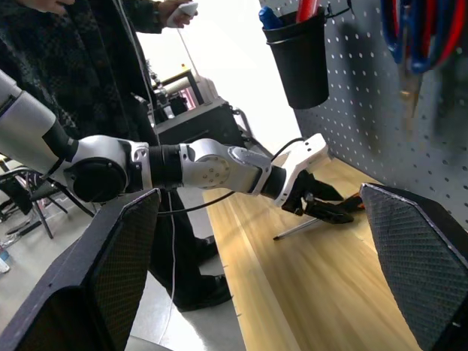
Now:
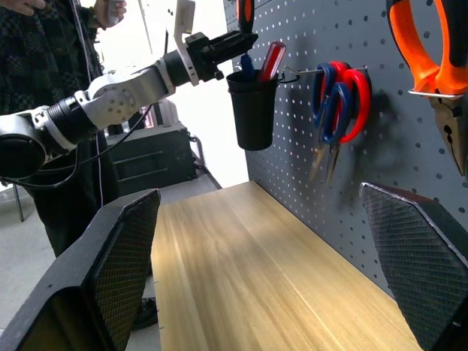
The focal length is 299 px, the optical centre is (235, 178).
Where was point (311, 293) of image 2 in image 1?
hidden
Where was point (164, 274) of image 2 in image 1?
[233, 257]
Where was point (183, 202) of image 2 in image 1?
hidden
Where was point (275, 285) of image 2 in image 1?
[358, 256]
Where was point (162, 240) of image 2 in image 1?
[223, 220]
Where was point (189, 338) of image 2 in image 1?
[271, 325]
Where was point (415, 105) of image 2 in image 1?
out of view
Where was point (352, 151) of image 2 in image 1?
[440, 80]
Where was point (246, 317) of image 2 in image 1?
[330, 297]
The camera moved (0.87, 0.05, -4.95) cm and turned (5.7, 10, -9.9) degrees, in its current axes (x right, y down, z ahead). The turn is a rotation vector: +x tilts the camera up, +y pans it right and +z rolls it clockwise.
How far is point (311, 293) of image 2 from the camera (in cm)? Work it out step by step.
In image 1: hidden, so can't triangulate
Depth ≈ 40.1 cm
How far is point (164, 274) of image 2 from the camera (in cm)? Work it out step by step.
In image 1: (233, 257)
Lens distortion: small
With the camera's turn undone = (233, 257) rotated by (-5.7, -10, 9.9) degrees = (162, 285)
Parallax in y = 285 − 274 = 11 px
Pixels from centre = 285 − 178 = 107 px
Depth = (focal length × move down − pixels from centre × move ahead) ÷ parallax = (299 × 0.05 − 107 × (-4.95)) ÷ 11 = (14.95 − (-529.65)) ÷ 11 = 544.6 ÷ 11 = 49.5 cm
